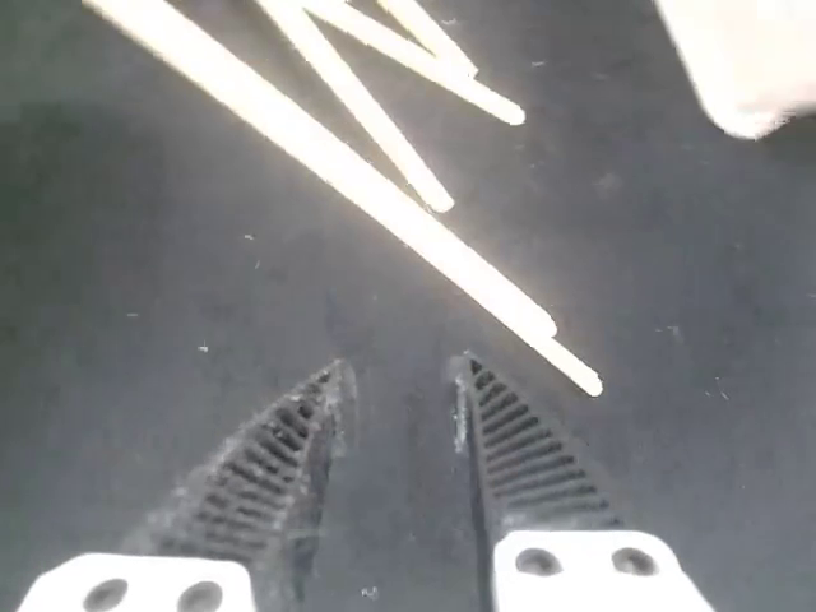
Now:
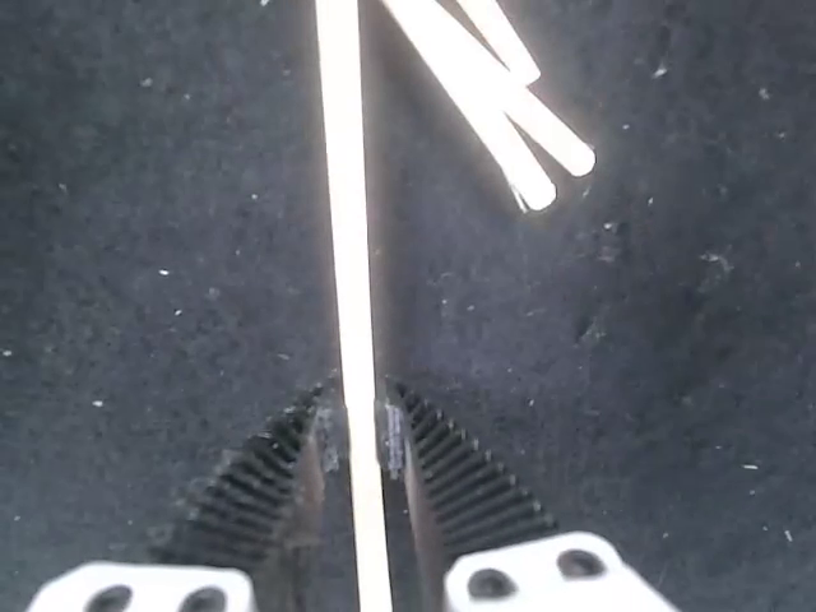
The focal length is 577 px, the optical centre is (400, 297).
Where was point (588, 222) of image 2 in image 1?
[529, 162]
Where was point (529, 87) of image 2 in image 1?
[473, 77]
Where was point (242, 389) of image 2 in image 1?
[319, 322]
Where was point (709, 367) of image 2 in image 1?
[636, 255]
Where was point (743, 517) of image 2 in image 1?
[701, 375]
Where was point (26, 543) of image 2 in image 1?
[155, 497]
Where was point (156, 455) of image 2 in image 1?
[259, 390]
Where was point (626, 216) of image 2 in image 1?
[551, 155]
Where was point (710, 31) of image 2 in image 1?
[568, 35]
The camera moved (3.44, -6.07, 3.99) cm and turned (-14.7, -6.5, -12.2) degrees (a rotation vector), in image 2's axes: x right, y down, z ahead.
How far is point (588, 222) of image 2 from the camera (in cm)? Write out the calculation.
Same point in image 1: (529, 162)
Lens distortion: small
With the camera's turn undone = (529, 162) rotated by (14.7, 6.5, 12.2) degrees = (663, 28)
Disparity in y = 28 - 222 = -194 px
Pixels from centre = 28 - 297 = -269 px
Depth = (focal length * move down - pixels from centre * move ahead) / disparity = (577 * (-6.07) - (-269) * 3.99) / (-194) = (-3502.39 - (-1073.31)) / (-194) = -2429.08 / (-194) = 12.5 cm
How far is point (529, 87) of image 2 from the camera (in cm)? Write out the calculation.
Same point in image 1: (473, 77)
Lens distortion: small
With the camera's turn undone = (473, 77) rotated by (14.7, 6.5, 12.2) degrees = (627, -91)
Disparity in y = -91 - 87 = -178 px
Pixels from centre = -91 - 297 = -388 px
Depth = (focal length * move down - pixels from centre * move ahead) / disparity = (577 * (-6.07) - (-388) * 3.99) / (-178) = (-3502.39 - (-1548.12)) / (-178) = -1954.27 / (-178) = 11.0 cm
